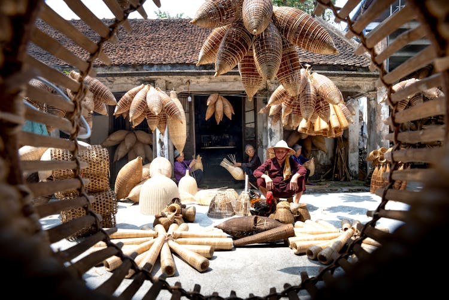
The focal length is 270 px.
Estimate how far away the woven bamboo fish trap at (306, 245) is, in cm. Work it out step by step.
Opposite edges: (292, 244), (330, 240)
True size: about 38.1 cm
Apparent size = sqrt((330 - 292)^2 + (244 - 240)^2) = 38 px
Depth = focal length * true size / apparent size = 270 * 38.1 / 38 = 270.7 cm
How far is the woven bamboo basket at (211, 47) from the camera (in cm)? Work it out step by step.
Opposite edges: (230, 25), (197, 65)
True size: about 41.0 cm
Apparent size = sqrt((230 - 197)^2 + (65 - 25)^2) = 52 px
Depth = focal length * true size / apparent size = 270 * 41.0 / 52 = 212.9 cm
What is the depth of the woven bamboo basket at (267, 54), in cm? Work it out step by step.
Opposite edges: (269, 23), (274, 77)
True size: about 36.6 cm
Apparent size = sqrt((274 - 269)^2 + (77 - 23)^2) = 54 px
Depth = focal length * true size / apparent size = 270 * 36.6 / 54 = 183.0 cm
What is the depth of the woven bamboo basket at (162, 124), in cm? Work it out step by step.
Opposite edges: (164, 112), (160, 133)
True size: about 34.1 cm
Apparent size = sqrt((164 - 160)^2 + (133 - 112)^2) = 21 px
Depth = focal length * true size / apparent size = 270 * 34.1 / 21 = 438.4 cm
